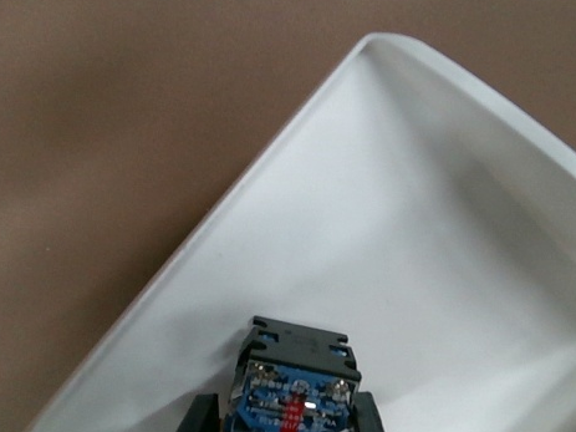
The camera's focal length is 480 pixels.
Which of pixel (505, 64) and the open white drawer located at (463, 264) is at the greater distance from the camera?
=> Pixel (505, 64)
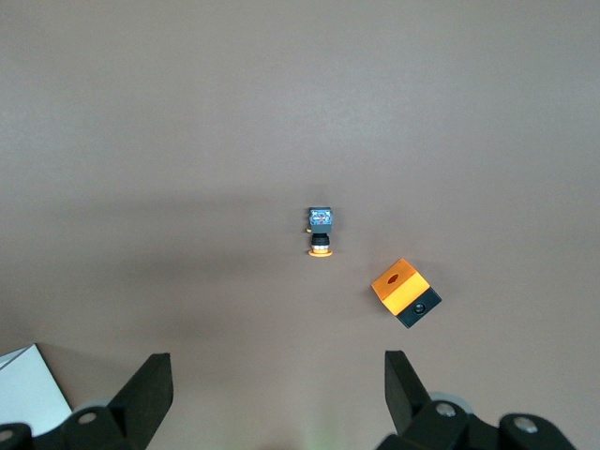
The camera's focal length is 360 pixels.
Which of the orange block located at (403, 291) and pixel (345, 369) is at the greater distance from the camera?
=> Pixel (345, 369)
